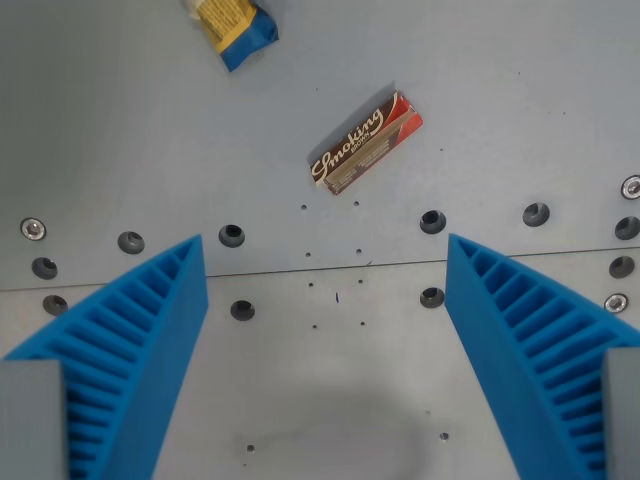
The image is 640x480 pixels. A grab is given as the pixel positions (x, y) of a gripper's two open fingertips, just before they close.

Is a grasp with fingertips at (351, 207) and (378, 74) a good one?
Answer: No

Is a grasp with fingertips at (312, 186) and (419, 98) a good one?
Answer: Yes

